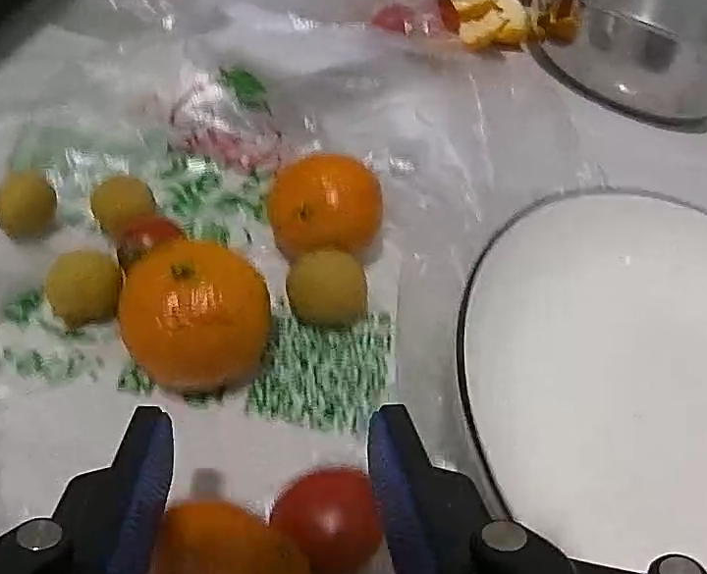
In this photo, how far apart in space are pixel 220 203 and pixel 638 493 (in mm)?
187

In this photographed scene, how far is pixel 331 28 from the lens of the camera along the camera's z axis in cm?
23.2

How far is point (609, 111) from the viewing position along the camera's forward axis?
1.113ft

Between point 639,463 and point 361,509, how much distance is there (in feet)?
0.31

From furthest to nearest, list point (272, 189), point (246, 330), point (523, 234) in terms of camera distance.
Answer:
point (272, 189), point (523, 234), point (246, 330)

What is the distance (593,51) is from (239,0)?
22.1cm

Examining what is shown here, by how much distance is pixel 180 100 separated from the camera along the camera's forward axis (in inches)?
9.52

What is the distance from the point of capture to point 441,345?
197mm

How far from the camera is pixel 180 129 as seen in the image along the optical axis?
249 millimetres

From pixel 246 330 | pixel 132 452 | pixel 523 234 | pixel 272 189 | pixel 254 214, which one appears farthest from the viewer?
pixel 254 214

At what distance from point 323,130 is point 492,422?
5.61 inches

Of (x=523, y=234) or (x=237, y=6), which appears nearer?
(x=523, y=234)

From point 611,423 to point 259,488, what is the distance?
110 millimetres

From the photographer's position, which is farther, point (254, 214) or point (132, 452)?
point (254, 214)

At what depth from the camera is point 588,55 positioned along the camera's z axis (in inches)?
13.04

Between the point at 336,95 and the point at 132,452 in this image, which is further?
the point at 336,95

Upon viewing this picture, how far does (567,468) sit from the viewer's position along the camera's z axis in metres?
0.16

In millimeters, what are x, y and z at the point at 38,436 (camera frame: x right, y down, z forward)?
(-92, 46, 158)

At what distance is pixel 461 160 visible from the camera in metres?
0.21

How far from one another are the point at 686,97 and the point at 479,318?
0.26 m

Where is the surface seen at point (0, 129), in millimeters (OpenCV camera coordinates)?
(-153, -69, 227)

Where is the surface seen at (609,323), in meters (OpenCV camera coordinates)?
(0.091, 0.013, 0.201)

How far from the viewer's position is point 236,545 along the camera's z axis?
110 mm
